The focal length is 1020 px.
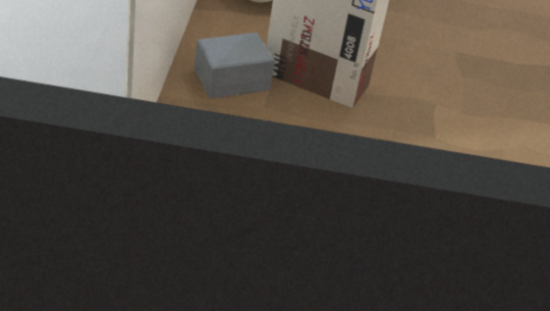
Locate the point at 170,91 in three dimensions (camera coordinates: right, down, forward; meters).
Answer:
(-0.088, -0.054, 0.850)

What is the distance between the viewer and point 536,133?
2.854 feet

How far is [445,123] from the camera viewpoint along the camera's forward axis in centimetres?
86.5

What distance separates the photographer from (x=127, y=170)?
1.114 ft

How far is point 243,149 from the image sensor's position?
13.09 inches

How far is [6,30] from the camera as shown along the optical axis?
694 mm

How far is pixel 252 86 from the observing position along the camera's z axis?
857 mm

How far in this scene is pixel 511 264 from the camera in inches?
13.75

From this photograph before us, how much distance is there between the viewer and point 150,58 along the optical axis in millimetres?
770

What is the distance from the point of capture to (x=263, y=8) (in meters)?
0.961

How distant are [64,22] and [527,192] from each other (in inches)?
16.77

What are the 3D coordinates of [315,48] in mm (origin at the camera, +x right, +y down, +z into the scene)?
(34, -89, 844)

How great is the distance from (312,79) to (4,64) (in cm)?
27.0

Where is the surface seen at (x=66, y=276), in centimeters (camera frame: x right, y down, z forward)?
(-7.8, 4.5, 37.9)
